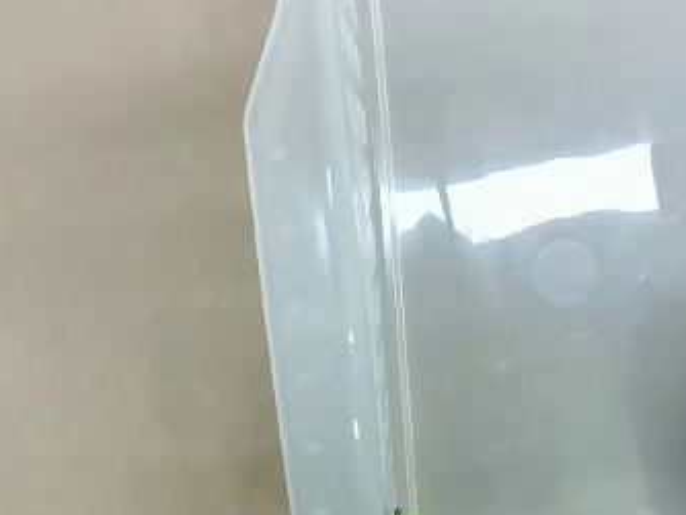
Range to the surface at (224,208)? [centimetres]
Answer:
~17.5 cm.
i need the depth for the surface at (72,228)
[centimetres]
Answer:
~17.7 cm.
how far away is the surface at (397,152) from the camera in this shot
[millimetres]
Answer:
~170 mm.
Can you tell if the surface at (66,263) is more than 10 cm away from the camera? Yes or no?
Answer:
Yes.
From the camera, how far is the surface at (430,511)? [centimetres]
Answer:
~18.4 cm.
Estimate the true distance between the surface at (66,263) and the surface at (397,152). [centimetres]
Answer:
~8.6 cm.
